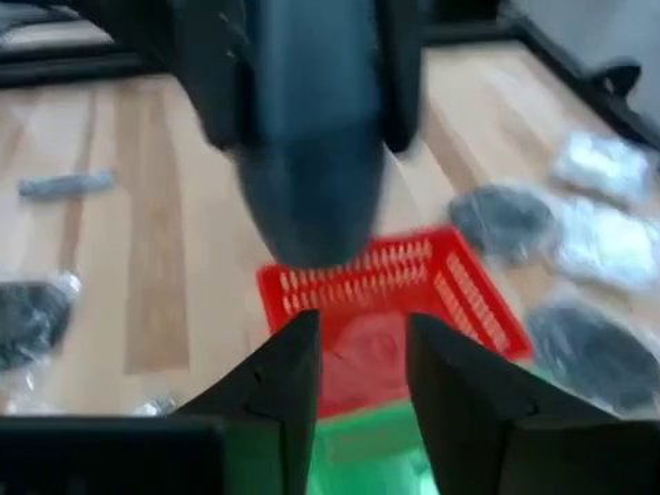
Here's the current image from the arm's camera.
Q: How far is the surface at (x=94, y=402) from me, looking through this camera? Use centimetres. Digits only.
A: 29.7
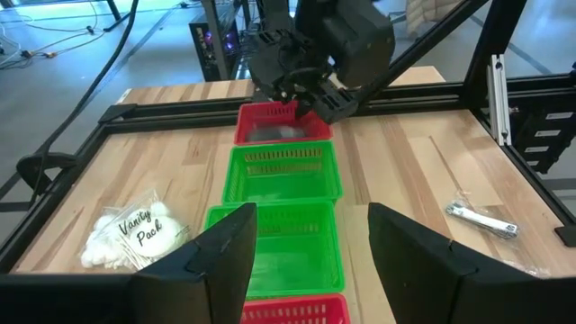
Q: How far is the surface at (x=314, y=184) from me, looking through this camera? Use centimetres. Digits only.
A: 45.1
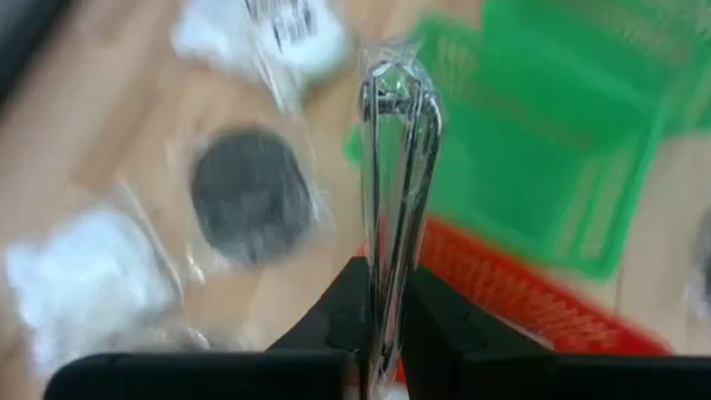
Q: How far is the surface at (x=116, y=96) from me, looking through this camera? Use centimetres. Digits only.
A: 28.6
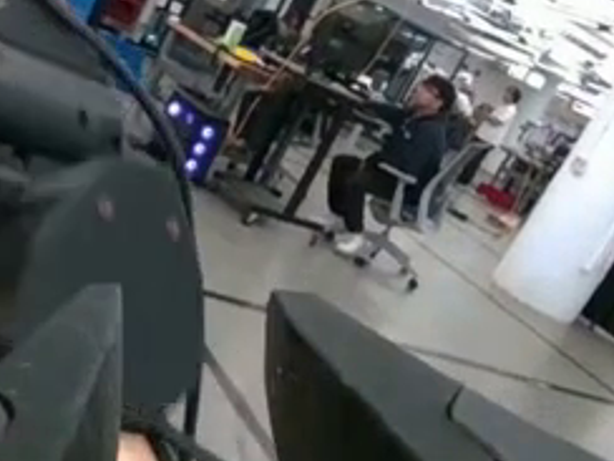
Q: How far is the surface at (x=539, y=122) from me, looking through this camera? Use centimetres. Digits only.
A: 645.5
